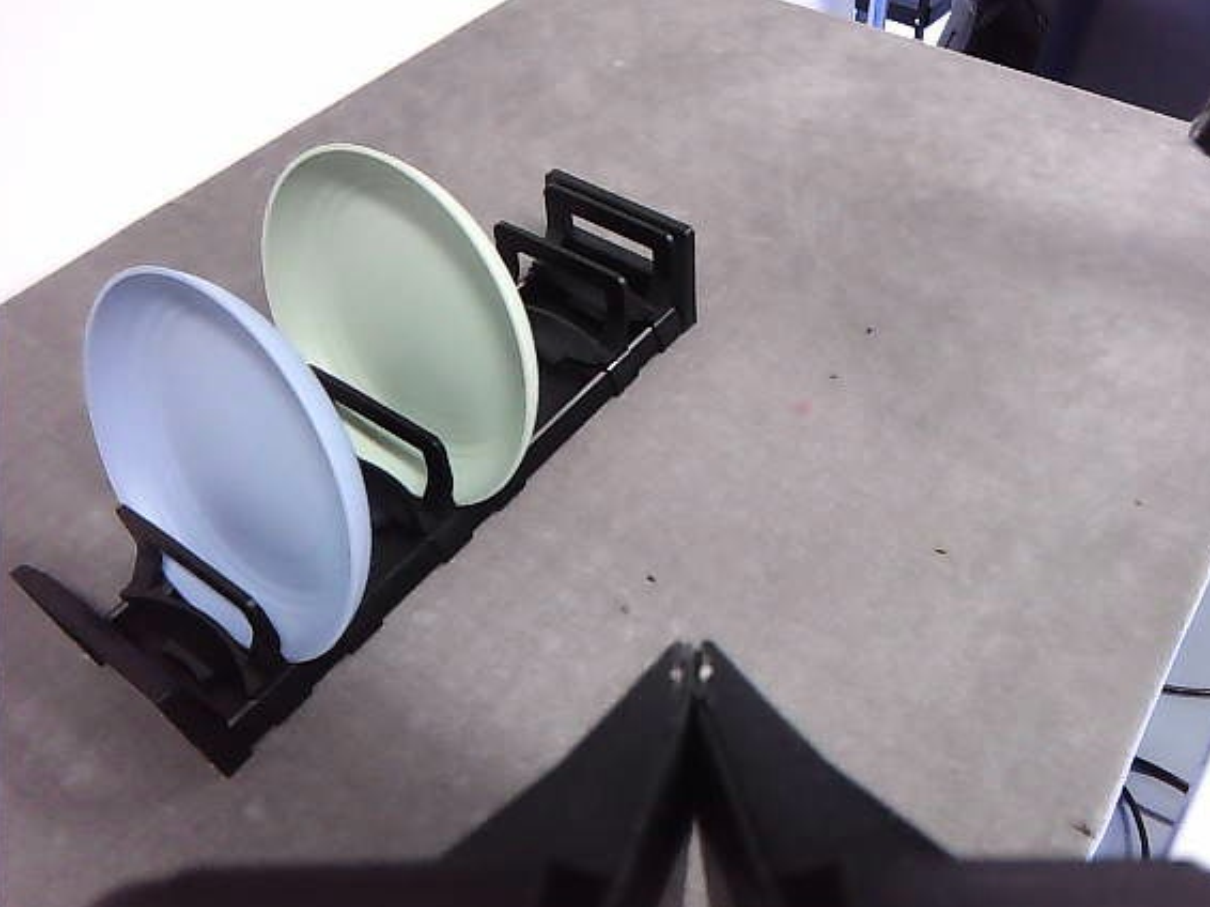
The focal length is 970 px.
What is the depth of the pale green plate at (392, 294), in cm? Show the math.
Physical span ~ 19.1 cm
Edges: (278, 183), (534, 423)
Span in pixels = sqrt((534 - 278)**2 + (423 - 183)**2) = 351 px
Distance = focal length * physical span / span in pixels = 970 * 19.1 / 351 = 52.8 cm
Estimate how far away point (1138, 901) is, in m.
0.054
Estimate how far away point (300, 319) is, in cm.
56.4
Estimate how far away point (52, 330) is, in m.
0.682
